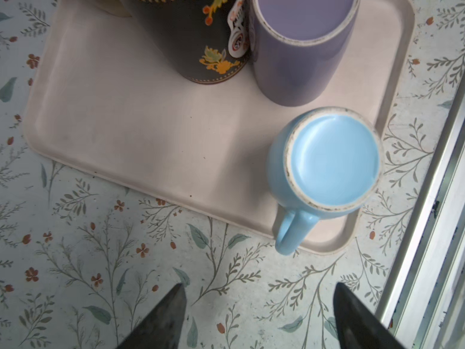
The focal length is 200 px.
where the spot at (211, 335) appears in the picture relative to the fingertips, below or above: Below.
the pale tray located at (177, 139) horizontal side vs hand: Left.
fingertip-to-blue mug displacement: Right 1.5 inches, then up 1.8 inches, then forward 1.9 inches.
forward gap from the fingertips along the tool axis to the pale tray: 6.3 inches.
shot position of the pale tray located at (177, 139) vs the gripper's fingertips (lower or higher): Higher.
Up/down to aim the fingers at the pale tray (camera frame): Up.
